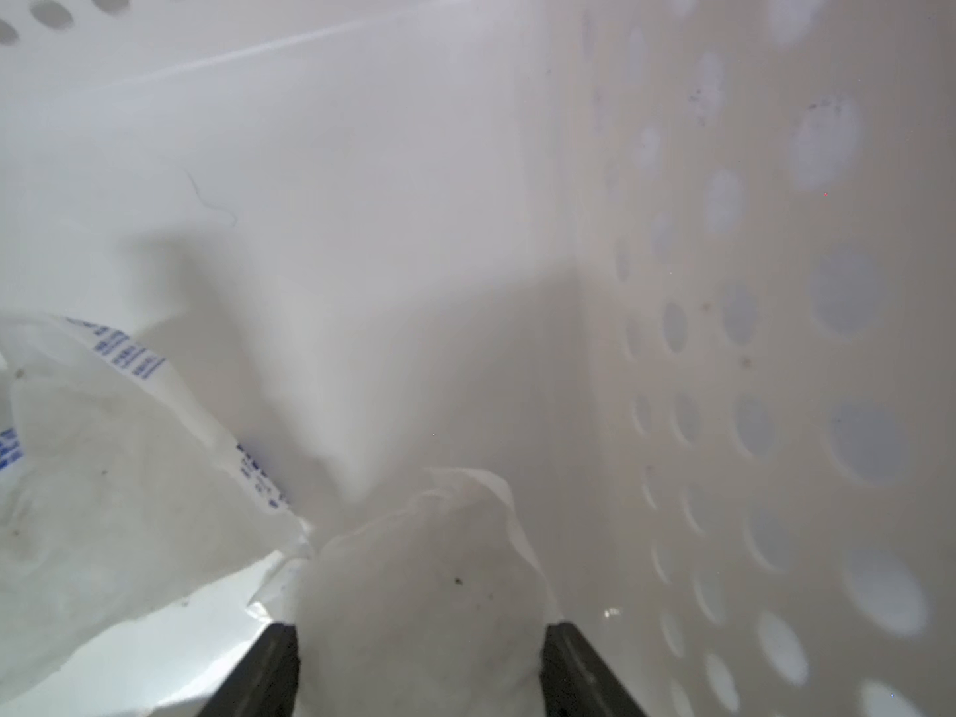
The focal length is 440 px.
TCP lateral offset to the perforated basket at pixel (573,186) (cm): right: 3.8
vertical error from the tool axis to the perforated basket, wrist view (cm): up: 8.2
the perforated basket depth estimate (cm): 10.9
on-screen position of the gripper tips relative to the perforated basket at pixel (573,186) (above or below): below
